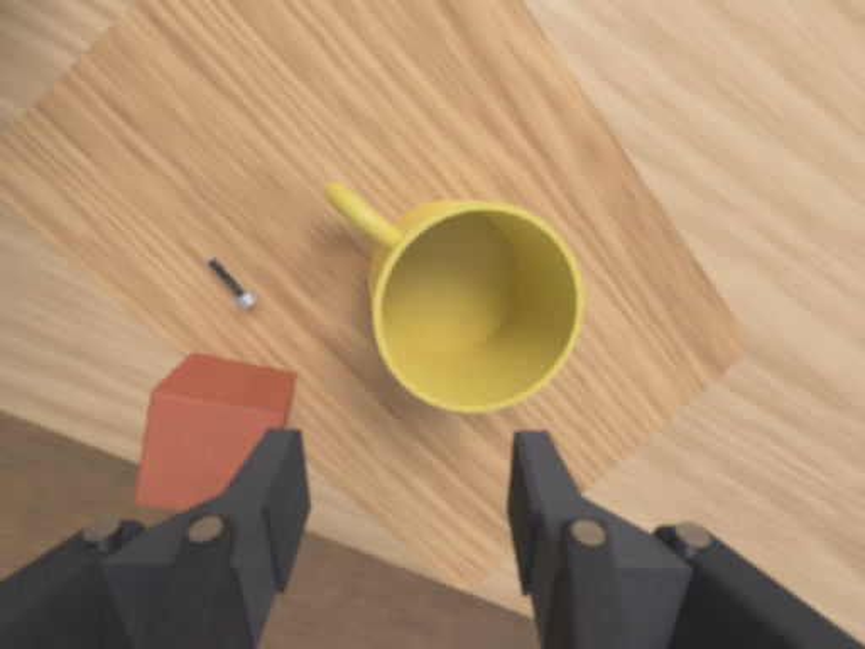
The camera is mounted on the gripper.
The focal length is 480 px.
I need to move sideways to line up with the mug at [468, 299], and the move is 2.6 cm to the right.
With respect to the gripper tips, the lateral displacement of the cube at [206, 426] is 9.9 cm to the left.
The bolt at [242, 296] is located 18.8 cm from the end effector's fingertips.
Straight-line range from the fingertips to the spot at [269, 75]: 22.1 cm.
